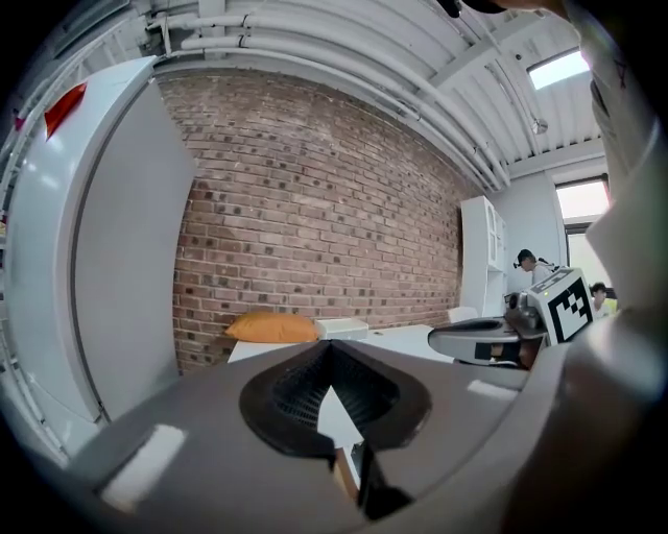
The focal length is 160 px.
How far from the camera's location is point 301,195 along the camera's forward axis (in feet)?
2.614

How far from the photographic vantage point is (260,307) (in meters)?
0.720

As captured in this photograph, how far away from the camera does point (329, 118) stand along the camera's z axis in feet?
2.820

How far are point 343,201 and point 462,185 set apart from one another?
181.4 cm

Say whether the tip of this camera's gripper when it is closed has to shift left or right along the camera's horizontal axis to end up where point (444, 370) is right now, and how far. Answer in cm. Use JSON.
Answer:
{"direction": "right", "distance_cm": 3.9}

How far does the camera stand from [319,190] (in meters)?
0.836

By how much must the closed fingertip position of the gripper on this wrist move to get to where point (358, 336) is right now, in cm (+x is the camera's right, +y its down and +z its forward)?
(12.6, 30.1, 61.9)

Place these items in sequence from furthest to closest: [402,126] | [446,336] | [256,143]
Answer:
[402,126] → [256,143] → [446,336]

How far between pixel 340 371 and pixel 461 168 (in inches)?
103.79

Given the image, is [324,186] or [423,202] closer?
[324,186]

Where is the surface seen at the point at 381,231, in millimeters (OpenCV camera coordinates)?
(327, -219, 986)

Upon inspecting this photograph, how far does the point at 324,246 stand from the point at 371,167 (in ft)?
2.189

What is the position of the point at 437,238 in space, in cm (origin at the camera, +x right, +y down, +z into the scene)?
(94.0, -23.2, 122.6)

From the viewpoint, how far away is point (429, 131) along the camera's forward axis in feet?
3.798

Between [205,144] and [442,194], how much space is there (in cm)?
191.0

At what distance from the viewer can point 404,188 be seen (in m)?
1.083

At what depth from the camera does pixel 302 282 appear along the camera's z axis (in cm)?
79.9

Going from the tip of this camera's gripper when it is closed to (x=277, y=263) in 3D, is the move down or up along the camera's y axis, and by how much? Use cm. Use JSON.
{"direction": "up", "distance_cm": 5.9}

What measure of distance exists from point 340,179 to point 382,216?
1.177 feet

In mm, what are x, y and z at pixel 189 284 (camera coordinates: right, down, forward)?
(-671, 94, 595)

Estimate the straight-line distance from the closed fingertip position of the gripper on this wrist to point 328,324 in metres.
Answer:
0.672

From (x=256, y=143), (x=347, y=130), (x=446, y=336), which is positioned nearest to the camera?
(x=446, y=336)

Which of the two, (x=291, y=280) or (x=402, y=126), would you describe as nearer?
(x=291, y=280)

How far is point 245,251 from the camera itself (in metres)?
0.698

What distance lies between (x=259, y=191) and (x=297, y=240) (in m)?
0.323

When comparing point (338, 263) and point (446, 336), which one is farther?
point (338, 263)

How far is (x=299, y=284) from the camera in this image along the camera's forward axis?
793 mm
